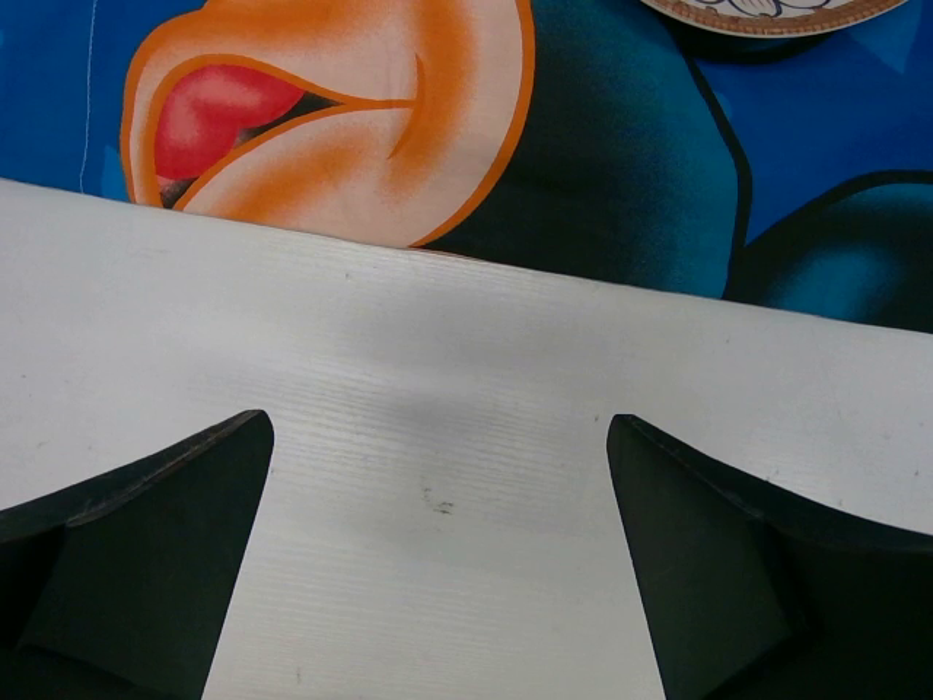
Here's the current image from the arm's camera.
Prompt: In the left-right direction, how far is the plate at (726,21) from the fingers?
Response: right: 0.114 metres

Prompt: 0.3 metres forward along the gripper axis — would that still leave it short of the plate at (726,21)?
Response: no

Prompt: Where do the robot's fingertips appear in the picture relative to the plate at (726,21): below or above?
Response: below

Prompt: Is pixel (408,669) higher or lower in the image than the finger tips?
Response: lower

